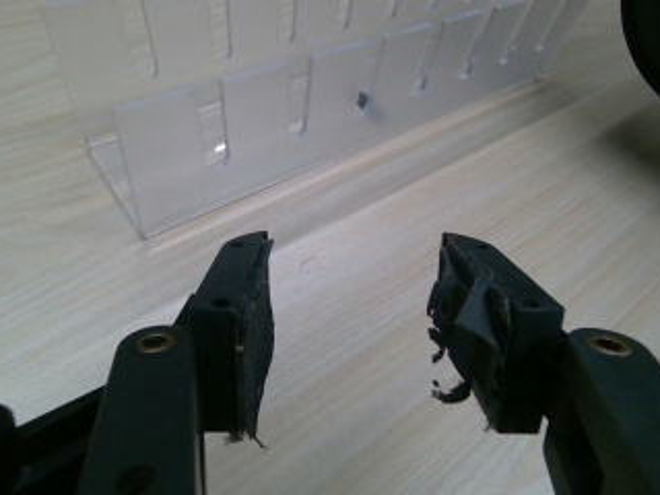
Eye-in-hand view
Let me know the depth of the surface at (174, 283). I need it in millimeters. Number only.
182
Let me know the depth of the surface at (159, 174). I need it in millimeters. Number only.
164
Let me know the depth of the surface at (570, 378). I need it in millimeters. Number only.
69
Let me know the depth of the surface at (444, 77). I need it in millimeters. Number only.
242
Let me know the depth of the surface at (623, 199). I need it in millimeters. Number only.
269
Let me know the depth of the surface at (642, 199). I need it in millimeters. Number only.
272
